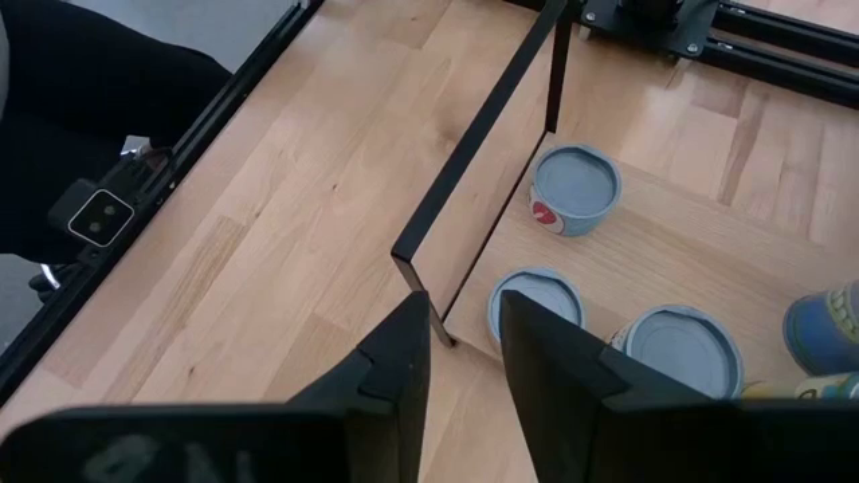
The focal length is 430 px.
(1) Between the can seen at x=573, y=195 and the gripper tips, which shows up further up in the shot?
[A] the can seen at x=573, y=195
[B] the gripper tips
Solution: [A] the can seen at x=573, y=195
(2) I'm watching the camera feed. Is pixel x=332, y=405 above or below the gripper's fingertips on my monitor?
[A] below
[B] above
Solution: [A] below
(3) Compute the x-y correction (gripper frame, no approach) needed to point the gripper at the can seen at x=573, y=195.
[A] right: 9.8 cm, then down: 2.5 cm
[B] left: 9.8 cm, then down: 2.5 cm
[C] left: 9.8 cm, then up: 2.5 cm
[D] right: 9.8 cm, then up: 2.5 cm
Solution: [A] right: 9.8 cm, then down: 2.5 cm
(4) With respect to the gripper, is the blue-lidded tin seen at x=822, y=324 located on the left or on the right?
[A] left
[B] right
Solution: [B] right
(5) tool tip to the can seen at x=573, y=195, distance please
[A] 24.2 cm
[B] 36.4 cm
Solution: [A] 24.2 cm
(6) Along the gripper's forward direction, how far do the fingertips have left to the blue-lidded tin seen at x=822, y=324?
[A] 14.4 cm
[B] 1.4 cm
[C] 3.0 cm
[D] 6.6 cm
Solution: [A] 14.4 cm
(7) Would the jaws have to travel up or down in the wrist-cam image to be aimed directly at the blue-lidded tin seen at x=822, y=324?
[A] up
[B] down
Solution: [B] down
